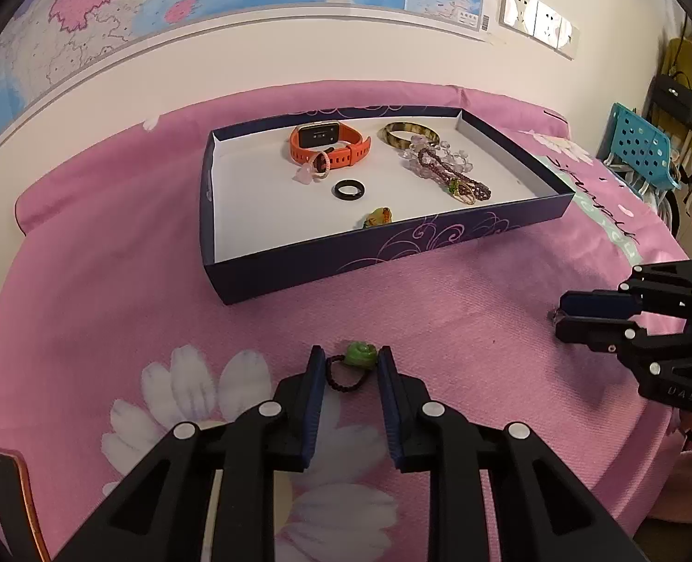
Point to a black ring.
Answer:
(348, 190)

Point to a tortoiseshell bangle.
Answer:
(410, 133)

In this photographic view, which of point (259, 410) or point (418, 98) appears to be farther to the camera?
point (418, 98)

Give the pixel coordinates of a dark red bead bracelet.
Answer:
[458,177]

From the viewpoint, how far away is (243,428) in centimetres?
6.9

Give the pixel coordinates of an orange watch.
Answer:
(329,145)

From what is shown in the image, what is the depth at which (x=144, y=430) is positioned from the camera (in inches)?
3.80

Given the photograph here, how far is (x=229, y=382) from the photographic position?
118 millimetres

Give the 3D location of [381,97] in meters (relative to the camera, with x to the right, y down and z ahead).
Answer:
(0.046, -0.243, 0.319)

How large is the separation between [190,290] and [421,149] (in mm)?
207

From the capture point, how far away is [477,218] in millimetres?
162

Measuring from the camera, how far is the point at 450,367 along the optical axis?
12.7cm

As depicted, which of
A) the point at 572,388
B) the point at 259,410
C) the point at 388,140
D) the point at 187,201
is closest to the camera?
the point at 259,410

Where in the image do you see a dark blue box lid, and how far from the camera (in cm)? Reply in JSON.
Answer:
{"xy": [347, 268], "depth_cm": 15.8}

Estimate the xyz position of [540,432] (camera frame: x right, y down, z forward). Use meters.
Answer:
(0.096, 0.075, 0.102)

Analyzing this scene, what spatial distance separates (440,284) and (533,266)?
80 millimetres

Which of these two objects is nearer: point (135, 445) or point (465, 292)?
point (135, 445)

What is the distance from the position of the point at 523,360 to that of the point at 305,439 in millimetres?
121

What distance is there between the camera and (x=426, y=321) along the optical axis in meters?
0.143

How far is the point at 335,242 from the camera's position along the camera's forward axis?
13.8cm

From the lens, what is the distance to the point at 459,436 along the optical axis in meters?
0.065

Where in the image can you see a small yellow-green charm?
[378, 217]

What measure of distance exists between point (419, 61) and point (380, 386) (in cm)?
41.9
